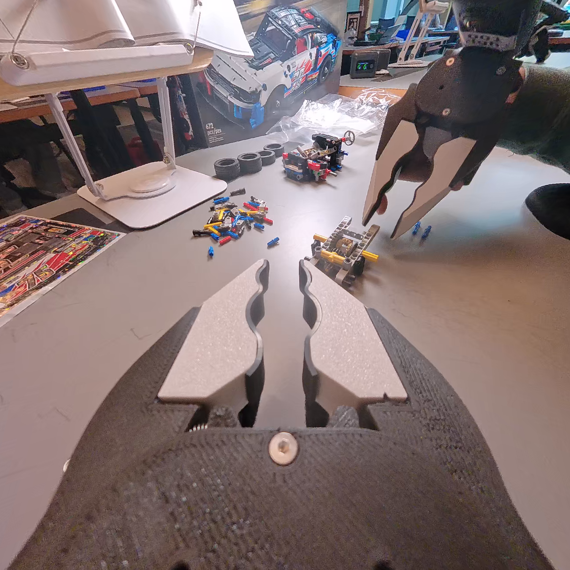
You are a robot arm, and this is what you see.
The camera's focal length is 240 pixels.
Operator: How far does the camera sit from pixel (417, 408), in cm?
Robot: 6.2 centimeters.
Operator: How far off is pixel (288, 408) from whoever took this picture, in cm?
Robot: Roughly 15.9 centimeters.
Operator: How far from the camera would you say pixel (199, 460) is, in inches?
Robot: Roughly 1.9 inches from the viewpoint.
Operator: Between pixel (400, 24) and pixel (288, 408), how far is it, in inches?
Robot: I'd say 180.1 inches.
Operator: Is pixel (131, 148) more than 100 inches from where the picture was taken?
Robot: no
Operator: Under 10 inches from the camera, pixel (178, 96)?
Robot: no
